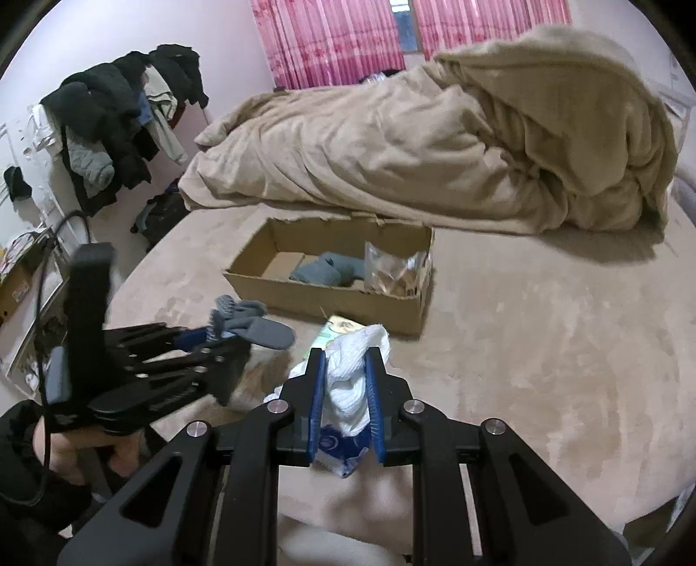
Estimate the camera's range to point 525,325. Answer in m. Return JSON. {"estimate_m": 0.264}
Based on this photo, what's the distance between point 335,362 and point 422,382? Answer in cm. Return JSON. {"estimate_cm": 17.3}
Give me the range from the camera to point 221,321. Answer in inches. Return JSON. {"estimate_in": 8.5}
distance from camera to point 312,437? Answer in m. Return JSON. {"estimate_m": 0.066}
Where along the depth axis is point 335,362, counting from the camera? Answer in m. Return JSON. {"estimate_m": 0.114}
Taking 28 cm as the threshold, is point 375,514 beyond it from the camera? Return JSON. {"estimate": false}
